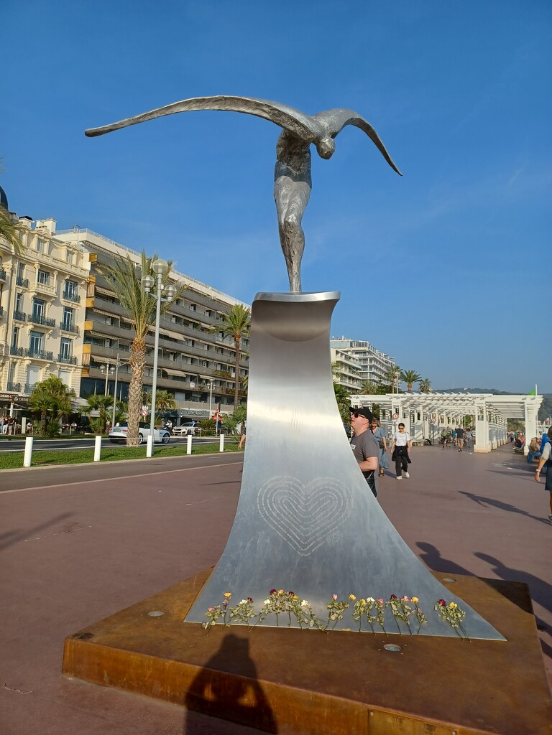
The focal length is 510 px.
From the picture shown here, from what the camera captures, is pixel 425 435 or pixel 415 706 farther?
pixel 425 435

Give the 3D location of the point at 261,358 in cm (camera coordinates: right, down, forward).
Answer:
(-12, -8, 452)

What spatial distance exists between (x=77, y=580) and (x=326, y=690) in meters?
3.23

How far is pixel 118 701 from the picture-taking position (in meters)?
2.76

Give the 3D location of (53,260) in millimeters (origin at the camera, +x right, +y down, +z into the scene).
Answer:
(-18578, -8914, 43000)

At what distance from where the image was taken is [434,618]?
3.39 meters

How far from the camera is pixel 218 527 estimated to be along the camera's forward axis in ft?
25.0

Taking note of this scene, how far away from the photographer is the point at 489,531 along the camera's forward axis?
765 cm

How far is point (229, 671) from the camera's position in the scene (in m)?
2.70

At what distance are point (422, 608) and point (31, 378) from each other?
42.3 meters

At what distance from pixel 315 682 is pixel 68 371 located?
45.6m

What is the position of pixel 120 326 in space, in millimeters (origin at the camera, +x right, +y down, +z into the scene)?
(-15517, -4050, 51344)

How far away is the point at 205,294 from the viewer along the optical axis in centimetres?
6500

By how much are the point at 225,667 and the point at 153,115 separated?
4.03m

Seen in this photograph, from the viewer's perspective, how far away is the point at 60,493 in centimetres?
1041

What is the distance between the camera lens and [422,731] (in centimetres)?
231

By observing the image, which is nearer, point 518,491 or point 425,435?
point 518,491

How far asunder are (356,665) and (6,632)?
8.23 feet

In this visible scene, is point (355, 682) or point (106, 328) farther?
point (106, 328)

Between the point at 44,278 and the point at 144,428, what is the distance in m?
16.5

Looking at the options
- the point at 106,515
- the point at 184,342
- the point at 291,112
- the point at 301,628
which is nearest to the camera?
the point at 301,628

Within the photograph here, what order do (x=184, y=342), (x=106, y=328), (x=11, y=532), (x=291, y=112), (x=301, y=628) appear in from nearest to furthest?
(x=301, y=628) < (x=291, y=112) < (x=11, y=532) < (x=106, y=328) < (x=184, y=342)

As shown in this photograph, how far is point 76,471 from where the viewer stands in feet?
48.1
